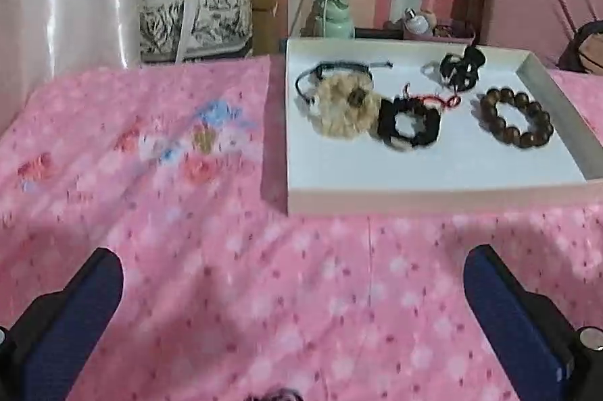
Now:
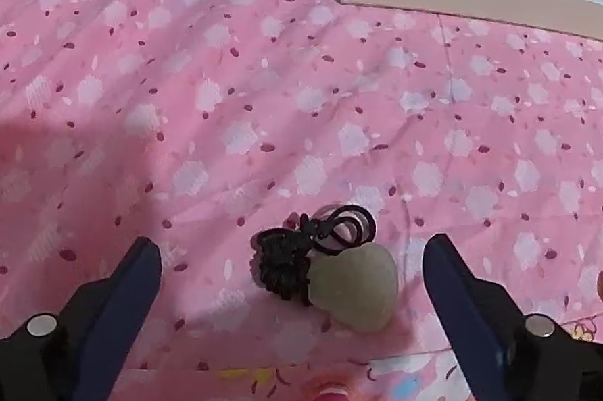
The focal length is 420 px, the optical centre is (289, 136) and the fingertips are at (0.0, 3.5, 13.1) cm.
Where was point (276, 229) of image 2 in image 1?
out of view
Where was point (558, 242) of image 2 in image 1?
out of view
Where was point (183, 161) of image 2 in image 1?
[175, 358]
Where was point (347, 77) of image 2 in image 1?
[289, 288]
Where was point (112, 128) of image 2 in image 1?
[126, 335]
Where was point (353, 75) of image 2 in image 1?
[294, 287]
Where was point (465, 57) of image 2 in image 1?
[385, 260]
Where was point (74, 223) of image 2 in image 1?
[105, 399]
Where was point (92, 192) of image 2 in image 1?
[117, 381]
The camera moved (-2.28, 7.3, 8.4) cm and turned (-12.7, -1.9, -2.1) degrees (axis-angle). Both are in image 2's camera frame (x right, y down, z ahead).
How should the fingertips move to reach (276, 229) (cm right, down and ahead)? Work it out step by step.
Match in image 1: out of view, so can't triangulate
Depth ≈ 15.5 cm
Right of the camera = (x - centre x) * depth / focal length = (276 - 289) * 15.5 / 420 = -0.5 cm
Down from the camera = (y - centre y) * depth / focal length = (229 - 136) * 15.5 / 420 = 3.4 cm
Offset = (right, down, depth) - fingertips = (-0.5, 3.4, 15.5) - (0.0, 3.5, 13.1) = (-0.5, -0.1, 2.4) cm
Between the fingers? no
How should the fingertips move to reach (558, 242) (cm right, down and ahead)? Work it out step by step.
Match in image 1: out of view, so can't triangulate
Depth ≈ 15.4 cm
Right of the camera ≈ 11.9 cm
Down from the camera ≈ 4.7 cm
Offset = (right, down, depth) - fingertips = (11.9, 4.7, 15.4) - (0.0, 3.5, 13.1) = (11.9, 1.2, 2.3) cm
Between the fingers? no
